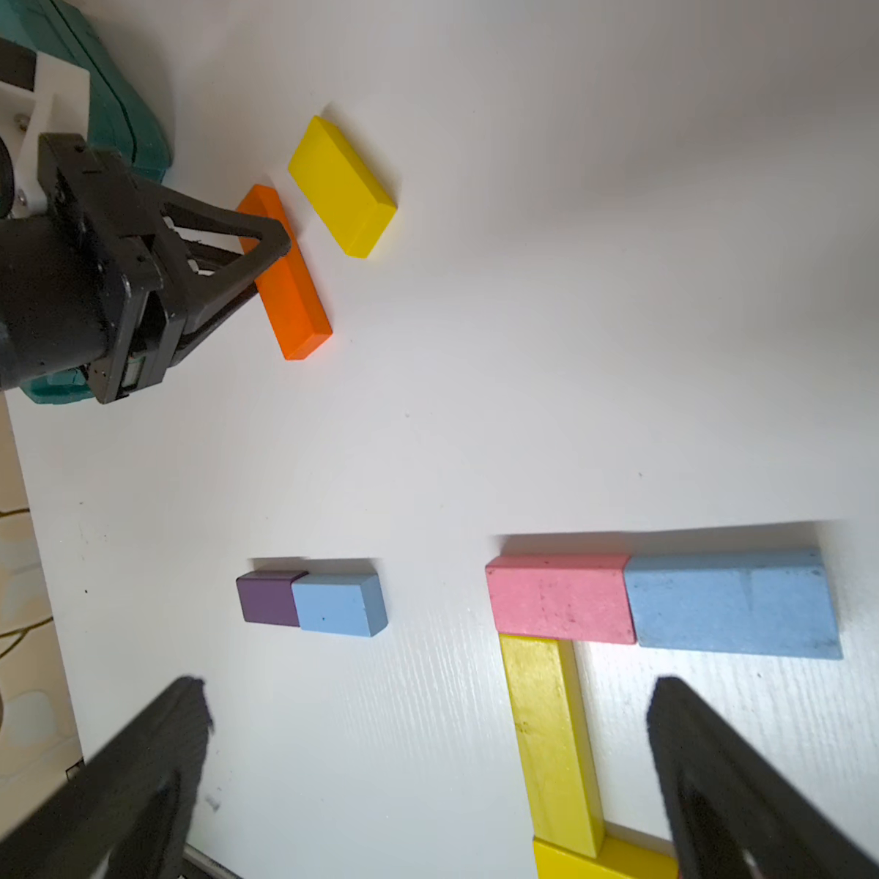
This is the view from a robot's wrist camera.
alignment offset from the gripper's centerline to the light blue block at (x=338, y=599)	Left 4.5cm; down 10.9cm.
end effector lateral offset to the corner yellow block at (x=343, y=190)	Left 3.7cm.
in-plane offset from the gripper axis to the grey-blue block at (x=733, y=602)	Right 10.3cm; down 3.0cm.
